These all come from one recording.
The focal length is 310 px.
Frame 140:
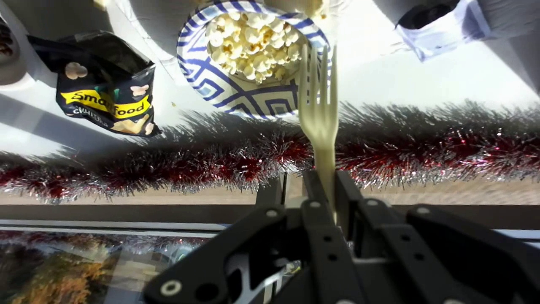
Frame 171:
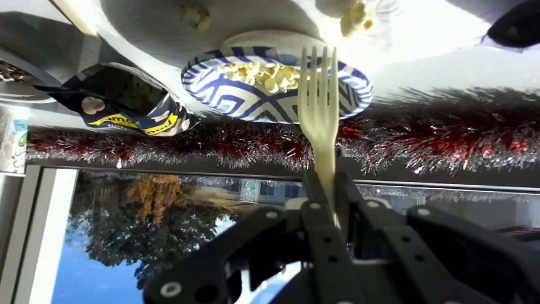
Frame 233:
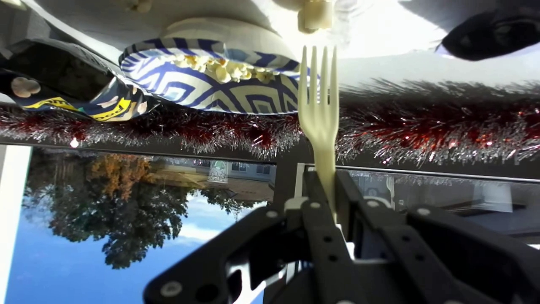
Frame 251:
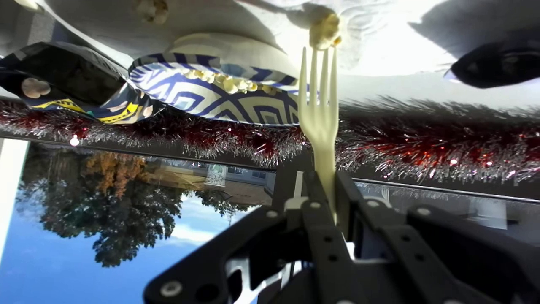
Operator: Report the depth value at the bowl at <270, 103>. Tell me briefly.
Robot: The camera is 27.0 centimeters from the bowl at <270, 103>.
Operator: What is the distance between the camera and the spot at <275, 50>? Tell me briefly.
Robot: Around 20.5 centimeters.
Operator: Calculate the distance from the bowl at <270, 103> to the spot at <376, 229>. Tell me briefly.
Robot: Approximately 18.3 centimeters.
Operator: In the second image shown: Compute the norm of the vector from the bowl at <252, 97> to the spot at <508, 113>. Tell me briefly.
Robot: That's roughly 27.1 centimeters.
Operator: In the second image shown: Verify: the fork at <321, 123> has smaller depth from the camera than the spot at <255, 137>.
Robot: yes
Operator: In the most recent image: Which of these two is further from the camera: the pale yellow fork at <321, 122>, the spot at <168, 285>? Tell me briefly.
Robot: The pale yellow fork at <321, 122> is further away.
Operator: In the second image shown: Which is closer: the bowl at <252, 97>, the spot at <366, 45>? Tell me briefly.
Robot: Should be the spot at <366, 45>.
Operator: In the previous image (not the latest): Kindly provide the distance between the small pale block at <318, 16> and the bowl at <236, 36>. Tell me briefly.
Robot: Around 4.7 centimeters.
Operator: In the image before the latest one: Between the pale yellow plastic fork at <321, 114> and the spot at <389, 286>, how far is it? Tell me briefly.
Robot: My estimate is 9.9 centimeters.
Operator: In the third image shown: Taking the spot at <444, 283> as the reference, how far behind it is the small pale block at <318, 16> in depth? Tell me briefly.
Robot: That's about 9.2 centimeters.
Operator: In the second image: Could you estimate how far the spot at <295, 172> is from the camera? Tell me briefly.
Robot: Looks like 67.5 centimeters.
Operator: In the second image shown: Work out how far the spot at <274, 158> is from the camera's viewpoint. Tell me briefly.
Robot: Roughly 49.3 centimeters.
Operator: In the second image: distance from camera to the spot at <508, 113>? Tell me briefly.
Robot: 32.9 centimeters, roughly.
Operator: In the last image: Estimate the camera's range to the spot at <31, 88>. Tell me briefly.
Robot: Its depth is about 25.6 centimeters.
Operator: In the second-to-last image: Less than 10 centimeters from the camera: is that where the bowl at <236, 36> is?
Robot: no
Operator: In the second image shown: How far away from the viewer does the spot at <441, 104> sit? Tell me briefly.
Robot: The spot at <441, 104> sits about 33.8 centimeters away.
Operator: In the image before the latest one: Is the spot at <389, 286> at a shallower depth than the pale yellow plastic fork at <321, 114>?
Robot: yes
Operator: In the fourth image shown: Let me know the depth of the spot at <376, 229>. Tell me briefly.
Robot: 10.6 centimeters or so.
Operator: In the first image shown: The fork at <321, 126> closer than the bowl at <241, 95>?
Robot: yes
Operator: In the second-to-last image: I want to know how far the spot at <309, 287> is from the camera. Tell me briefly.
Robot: The camera is 8.5 centimeters from the spot at <309, 287>.
